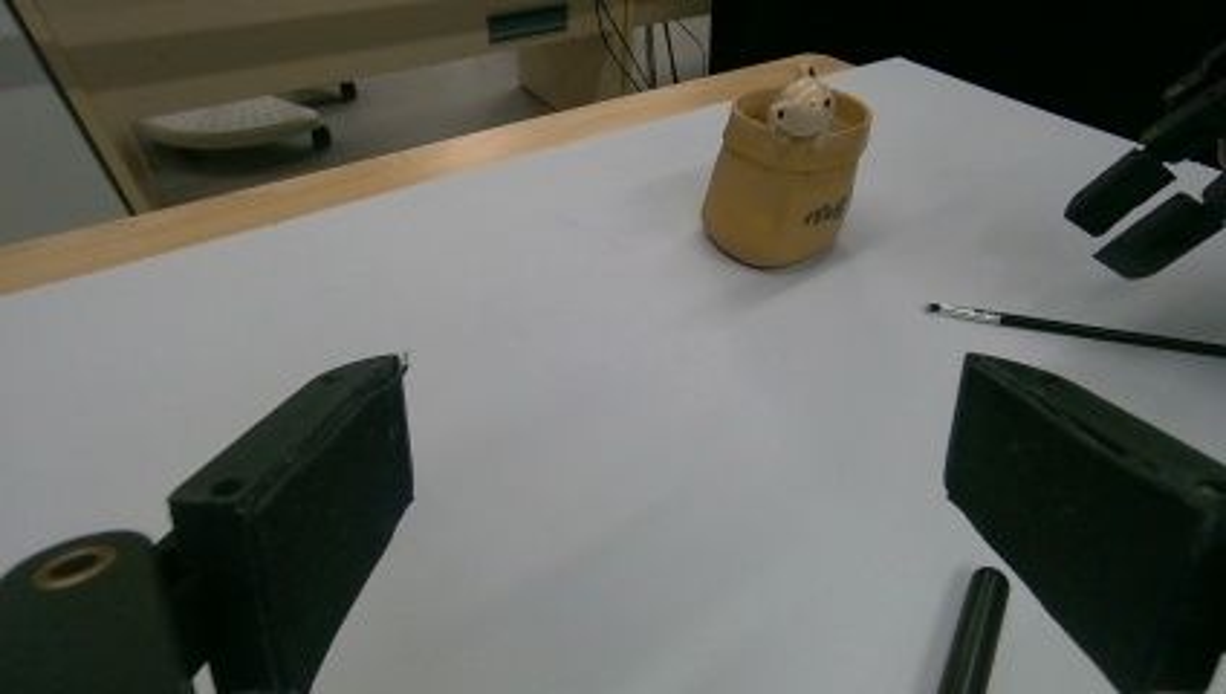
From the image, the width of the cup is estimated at 7.5 cm.
